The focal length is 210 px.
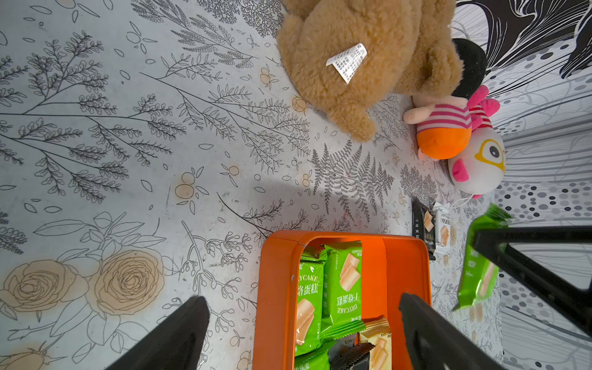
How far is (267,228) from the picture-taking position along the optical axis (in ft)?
0.652

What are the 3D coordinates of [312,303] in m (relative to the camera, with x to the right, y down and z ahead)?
(0.011, 0.094, 0.179)

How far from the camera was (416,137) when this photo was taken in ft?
1.213

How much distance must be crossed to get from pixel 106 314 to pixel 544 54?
75.9 cm

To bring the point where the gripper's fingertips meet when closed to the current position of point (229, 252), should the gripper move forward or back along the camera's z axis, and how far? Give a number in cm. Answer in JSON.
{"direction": "forward", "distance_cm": 8.2}

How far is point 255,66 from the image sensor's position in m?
0.211

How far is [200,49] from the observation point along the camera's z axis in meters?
0.183

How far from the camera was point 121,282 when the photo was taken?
138 mm

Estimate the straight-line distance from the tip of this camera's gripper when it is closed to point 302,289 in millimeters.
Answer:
85

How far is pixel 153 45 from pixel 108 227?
0.433ft

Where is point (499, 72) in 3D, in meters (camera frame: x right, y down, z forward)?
(0.453, -0.241, 0.472)

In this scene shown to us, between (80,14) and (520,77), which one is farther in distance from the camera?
(520,77)

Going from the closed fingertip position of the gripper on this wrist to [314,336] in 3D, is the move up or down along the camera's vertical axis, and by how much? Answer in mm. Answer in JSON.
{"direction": "down", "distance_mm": 69}

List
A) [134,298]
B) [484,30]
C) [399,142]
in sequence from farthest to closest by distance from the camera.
[484,30] > [399,142] > [134,298]

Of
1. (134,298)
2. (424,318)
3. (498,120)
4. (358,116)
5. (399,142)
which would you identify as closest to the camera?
(424,318)

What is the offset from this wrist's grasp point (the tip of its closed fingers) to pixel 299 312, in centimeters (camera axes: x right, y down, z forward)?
(0.0, 4.7, 7.6)

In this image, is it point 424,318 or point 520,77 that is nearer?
point 424,318

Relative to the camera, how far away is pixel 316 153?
243mm

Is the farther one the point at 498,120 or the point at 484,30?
the point at 498,120

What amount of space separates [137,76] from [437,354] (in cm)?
22.4

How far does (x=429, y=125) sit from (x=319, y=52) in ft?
0.826

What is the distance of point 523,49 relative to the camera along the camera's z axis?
0.419m

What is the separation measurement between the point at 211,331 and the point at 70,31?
0.220 meters

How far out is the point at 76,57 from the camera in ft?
0.451

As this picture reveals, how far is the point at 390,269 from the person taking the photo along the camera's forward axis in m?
0.280

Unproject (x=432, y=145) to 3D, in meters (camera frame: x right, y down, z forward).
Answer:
(0.220, -0.063, 0.346)

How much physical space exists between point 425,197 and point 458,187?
0.108m
